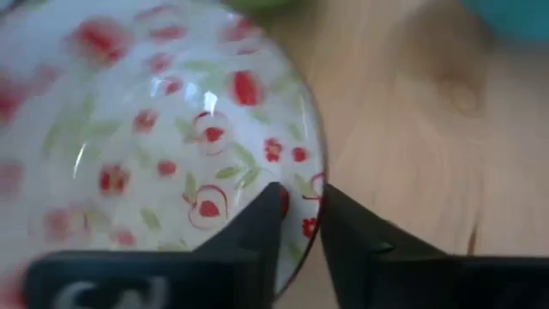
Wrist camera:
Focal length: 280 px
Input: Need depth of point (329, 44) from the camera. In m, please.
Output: 0.17 m
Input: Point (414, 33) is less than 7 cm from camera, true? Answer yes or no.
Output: no
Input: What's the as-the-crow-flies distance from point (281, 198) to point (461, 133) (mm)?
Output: 99 mm
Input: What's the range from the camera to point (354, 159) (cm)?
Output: 14 cm
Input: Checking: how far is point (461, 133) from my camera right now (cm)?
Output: 14 cm
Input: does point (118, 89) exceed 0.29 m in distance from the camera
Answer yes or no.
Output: no
